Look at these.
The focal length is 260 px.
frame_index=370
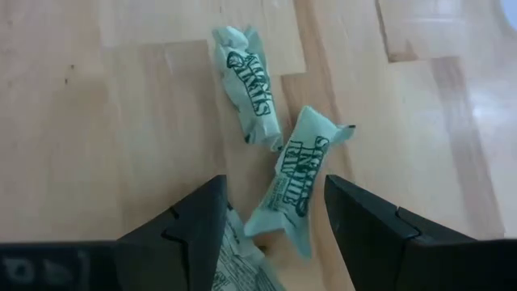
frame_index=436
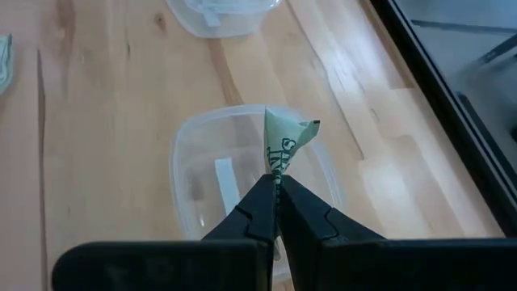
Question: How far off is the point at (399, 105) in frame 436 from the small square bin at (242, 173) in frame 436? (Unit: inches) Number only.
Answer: 7.7

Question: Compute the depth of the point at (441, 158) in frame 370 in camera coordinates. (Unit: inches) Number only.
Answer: 5.0

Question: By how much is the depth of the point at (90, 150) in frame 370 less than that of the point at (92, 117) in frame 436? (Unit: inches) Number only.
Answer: 2.6

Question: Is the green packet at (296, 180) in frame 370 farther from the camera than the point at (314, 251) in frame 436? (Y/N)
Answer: Y

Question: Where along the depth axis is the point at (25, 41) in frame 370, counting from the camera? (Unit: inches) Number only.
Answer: 4.0

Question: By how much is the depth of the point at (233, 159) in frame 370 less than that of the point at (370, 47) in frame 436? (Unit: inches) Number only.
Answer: 7.6

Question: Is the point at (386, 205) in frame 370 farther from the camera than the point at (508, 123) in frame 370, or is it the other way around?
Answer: point at (508, 123) in frame 370

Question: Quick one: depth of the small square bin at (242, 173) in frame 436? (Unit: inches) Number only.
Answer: 7.3

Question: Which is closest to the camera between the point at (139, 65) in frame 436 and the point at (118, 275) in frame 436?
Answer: point at (118, 275) in frame 436

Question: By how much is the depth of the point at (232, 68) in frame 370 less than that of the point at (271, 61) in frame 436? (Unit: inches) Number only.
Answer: 5.4

